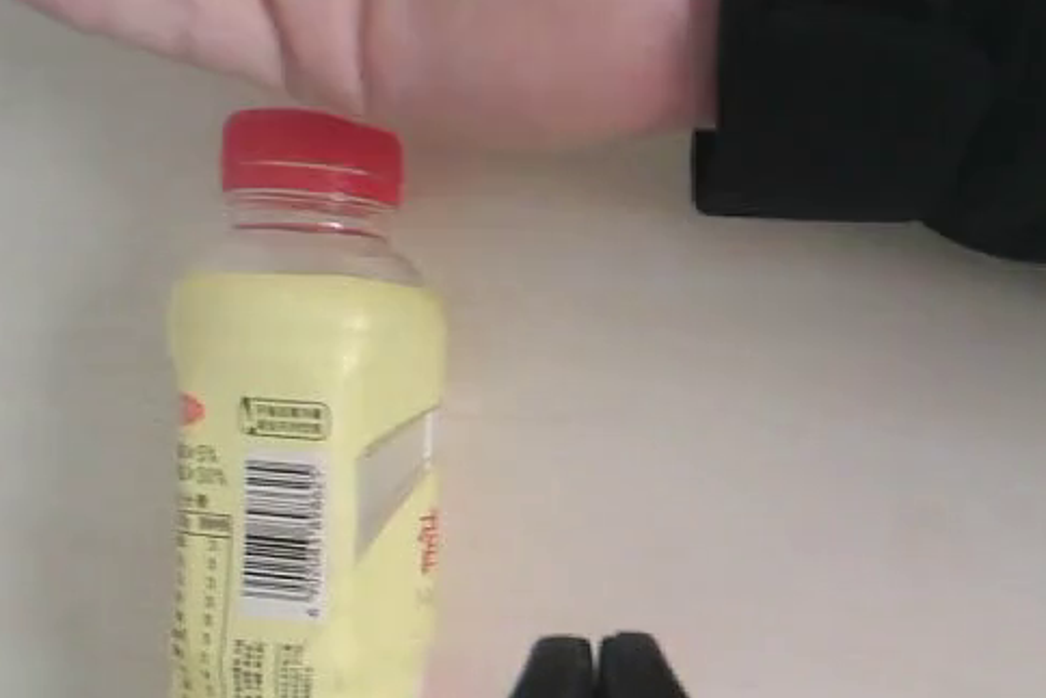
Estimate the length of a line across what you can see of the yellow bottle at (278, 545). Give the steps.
True size ~ 5.7 cm
Edge pixels: (178, 543), (437, 549)
Size in the image = sqrt((437 - 178)**2 + (549 - 543)**2) = 259 px
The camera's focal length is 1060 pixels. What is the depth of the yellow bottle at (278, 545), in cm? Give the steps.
Depth = focal length * true size / size in the image = 1060 * 5.7 / 259 = 23.3 cm
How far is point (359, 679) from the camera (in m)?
0.236
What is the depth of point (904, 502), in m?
0.280
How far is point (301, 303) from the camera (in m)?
0.226
